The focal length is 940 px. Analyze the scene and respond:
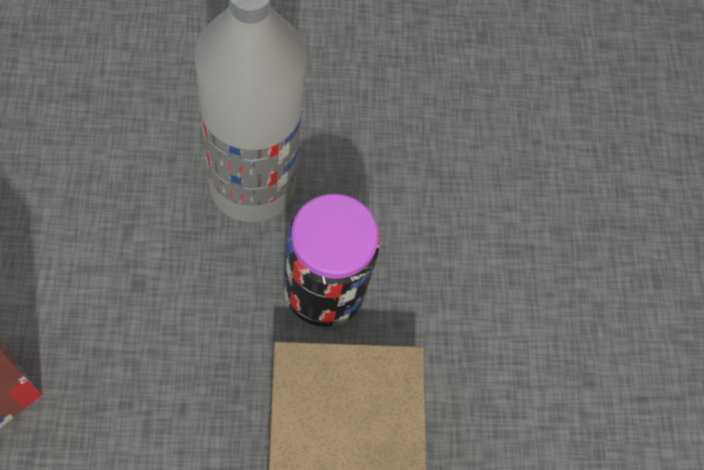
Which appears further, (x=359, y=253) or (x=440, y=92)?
(x=440, y=92)

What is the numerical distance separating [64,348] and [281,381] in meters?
0.216

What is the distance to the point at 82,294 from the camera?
89.5 centimetres

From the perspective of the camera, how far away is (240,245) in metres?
0.929

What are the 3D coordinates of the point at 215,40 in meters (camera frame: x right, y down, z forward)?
(-0.103, -0.147, 0.708)

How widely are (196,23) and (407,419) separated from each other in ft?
1.624

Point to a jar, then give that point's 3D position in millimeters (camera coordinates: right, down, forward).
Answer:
[330, 259], at (-18, 20, 775)

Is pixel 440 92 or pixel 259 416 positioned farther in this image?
pixel 440 92

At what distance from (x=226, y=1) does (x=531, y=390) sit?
530 mm

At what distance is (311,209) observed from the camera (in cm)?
79.1

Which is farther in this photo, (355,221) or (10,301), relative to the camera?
(10,301)

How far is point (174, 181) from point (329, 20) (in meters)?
0.257

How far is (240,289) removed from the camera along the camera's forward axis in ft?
2.989

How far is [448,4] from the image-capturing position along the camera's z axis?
1.065 m

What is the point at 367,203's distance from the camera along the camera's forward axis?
3.147 ft

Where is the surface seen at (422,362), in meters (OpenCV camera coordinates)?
(0.063, 0.113, 0.833)

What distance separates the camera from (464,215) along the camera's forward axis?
96.4 centimetres

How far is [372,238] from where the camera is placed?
0.786m
